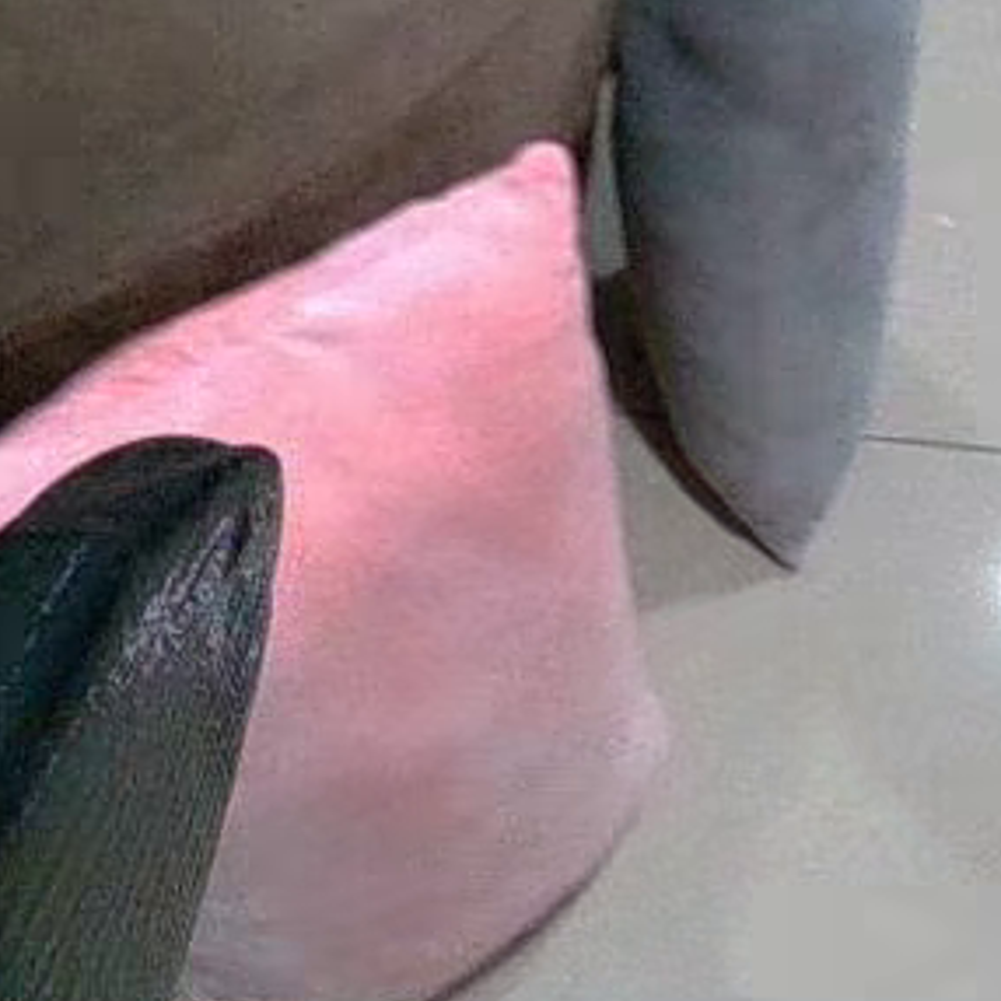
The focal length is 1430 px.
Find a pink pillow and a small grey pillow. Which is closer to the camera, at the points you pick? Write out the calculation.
Pink pillow: pixel (456, 729), depth ≈ 50.5 cm
Small grey pillow: pixel (768, 12), depth ≈ 59.6 cm
Depths: 50.5 < 59.6
Answer: pink pillow
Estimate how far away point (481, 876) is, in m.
0.564
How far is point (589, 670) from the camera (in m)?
0.569
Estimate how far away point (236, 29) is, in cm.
49.0
